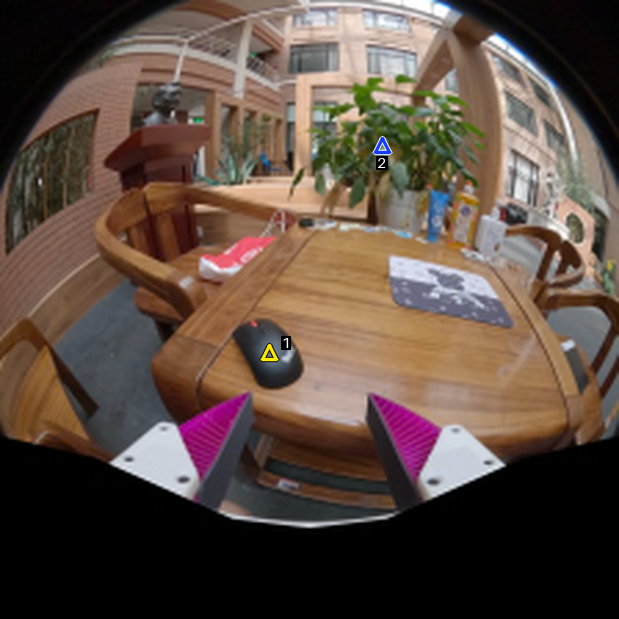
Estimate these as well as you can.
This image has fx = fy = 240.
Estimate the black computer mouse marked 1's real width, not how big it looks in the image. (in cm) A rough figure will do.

5 cm

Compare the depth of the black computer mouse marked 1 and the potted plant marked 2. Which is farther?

the potted plant

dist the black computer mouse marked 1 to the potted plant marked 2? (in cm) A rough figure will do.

106 cm

